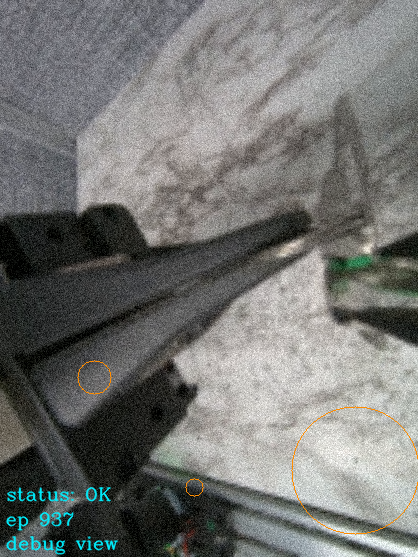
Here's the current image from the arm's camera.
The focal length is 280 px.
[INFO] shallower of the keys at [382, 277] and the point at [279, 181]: the keys at [382, 277]
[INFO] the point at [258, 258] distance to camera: 62 millimeters
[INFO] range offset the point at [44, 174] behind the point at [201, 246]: 641 millimeters
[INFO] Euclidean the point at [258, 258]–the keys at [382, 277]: 35 millimeters
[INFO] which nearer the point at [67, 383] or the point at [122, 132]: the point at [67, 383]
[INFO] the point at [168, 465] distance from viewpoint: 395 millimeters
